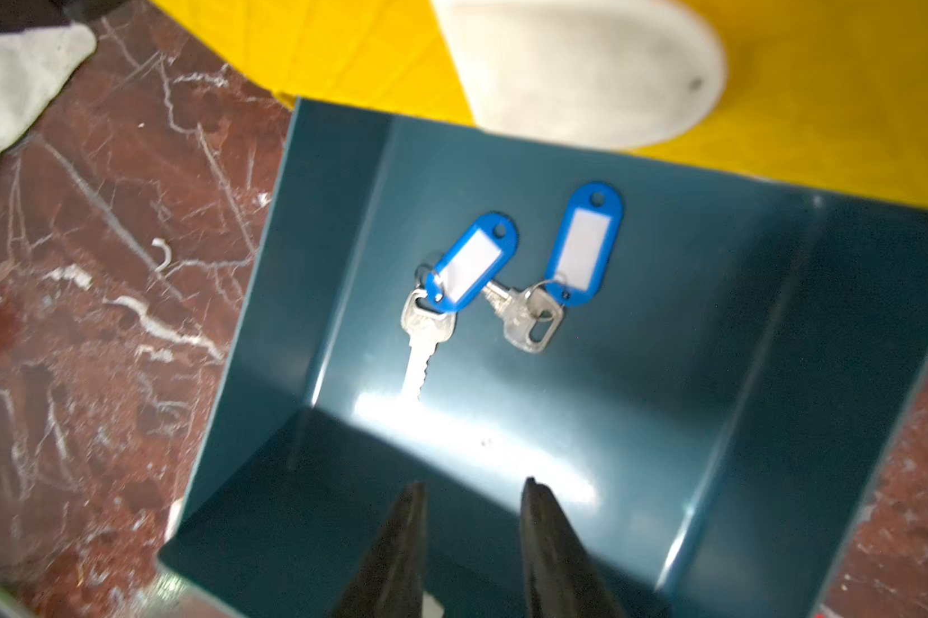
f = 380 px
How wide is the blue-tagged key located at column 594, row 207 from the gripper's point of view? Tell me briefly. Approximately 0.9 inches.
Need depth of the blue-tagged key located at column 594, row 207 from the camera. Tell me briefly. 6.3 inches.
